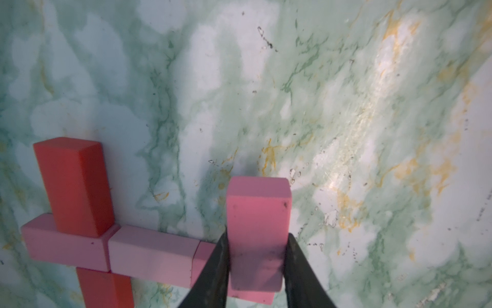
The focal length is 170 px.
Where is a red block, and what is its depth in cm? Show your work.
Location: (70, 159)
Edges: (65, 137), (91, 236)
Size in pixels = √((91 - 65)² + (236 - 137)²) = 102 px
True size ≈ 6.4 cm
Distance from the camera = focal length · true size / size in pixels = 170 · 6.4 / 102 = 10.7 cm
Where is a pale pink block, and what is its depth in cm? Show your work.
Location: (149, 254)
Edges: (108, 246), (191, 263)
Size in pixels = √((191 - 108)² + (263 - 246)²) = 85 px
True size ≈ 6.0 cm
Distance from the camera = focal length · true size / size in pixels = 170 · 6.0 / 85 = 12.0 cm
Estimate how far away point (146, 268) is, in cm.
12.2
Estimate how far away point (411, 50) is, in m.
0.088
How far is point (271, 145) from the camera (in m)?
0.106
